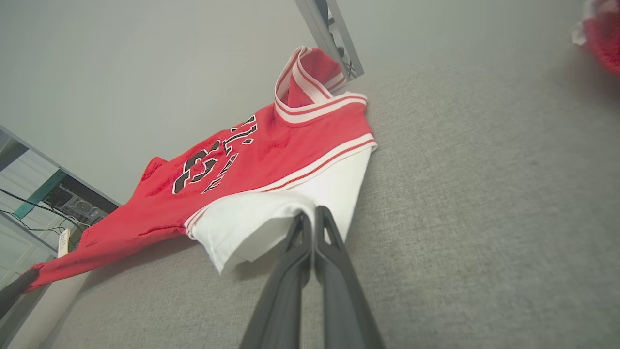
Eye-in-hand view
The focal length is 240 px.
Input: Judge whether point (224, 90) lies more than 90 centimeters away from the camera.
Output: no
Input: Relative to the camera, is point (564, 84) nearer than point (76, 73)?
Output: yes
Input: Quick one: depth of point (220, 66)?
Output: 58.3 centimeters
